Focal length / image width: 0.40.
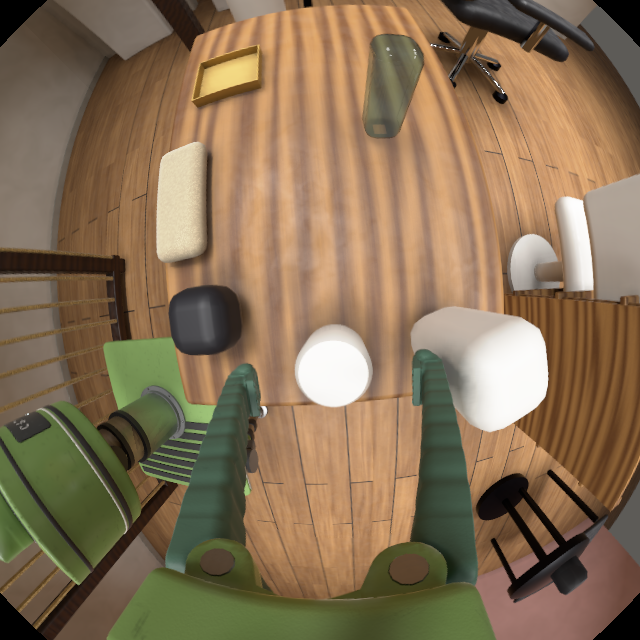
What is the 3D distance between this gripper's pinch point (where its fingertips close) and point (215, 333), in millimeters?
149

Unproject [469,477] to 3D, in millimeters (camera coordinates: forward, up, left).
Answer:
(1178, -988, -937)

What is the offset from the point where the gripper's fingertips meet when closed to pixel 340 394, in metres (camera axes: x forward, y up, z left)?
(0.045, -0.029, -0.009)

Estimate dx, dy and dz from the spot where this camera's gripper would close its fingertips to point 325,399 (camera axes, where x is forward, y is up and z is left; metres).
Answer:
(0.047, -0.035, 0.007)

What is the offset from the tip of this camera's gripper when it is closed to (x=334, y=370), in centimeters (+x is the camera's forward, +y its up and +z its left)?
(4.2, -0.1, -0.2)

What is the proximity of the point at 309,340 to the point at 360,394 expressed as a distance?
0.276 feet

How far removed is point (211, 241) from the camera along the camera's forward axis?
349 mm

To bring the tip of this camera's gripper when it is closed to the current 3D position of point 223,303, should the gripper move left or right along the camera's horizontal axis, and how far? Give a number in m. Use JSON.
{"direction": "left", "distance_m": 0.129}

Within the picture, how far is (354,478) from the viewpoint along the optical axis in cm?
122.6

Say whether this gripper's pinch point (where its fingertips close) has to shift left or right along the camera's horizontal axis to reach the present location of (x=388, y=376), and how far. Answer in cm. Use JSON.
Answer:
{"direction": "right", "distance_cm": 8.6}

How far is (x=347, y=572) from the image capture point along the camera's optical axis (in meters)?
1.367

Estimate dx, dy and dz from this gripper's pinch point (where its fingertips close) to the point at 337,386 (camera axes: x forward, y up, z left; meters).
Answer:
(0.044, -0.019, -0.006)

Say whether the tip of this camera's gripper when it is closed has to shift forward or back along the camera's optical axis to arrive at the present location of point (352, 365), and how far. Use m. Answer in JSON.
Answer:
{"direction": "forward", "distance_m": 0.040}

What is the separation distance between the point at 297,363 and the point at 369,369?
80 millimetres

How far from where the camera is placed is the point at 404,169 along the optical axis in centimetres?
31.4

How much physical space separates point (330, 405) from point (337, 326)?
10.4cm

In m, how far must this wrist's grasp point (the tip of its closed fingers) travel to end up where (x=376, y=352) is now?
0.139

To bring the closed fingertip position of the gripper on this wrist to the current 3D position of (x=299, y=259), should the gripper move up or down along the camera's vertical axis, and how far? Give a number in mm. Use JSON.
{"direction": "up", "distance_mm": 137}

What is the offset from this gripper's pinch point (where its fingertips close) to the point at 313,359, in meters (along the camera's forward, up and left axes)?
(0.042, 0.011, 0.020)

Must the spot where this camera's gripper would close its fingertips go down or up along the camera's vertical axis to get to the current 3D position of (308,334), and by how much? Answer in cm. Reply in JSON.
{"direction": "up", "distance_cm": 3.3}
